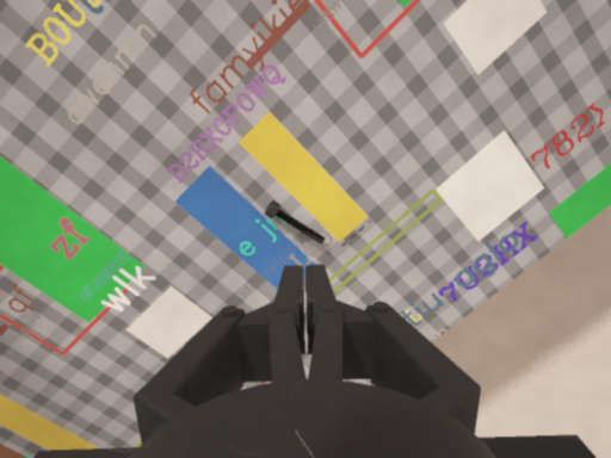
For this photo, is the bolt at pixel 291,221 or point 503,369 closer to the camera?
In the depth comparison of the bolt at pixel 291,221 and point 503,369, the closer one is the bolt at pixel 291,221.

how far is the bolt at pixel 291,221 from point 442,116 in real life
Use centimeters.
The bolt at pixel 291,221 lies at a distance from point 442,116 of about 11.8 centimeters.

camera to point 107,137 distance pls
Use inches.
In camera coordinates, point 107,137 has a depth of 8.8 inches.

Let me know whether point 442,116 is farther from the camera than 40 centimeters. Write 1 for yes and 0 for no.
0

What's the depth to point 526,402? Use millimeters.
Point 526,402 is at a depth of 563 millimeters.

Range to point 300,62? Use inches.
Point 300,62 has a depth from the camera of 8.6 inches.

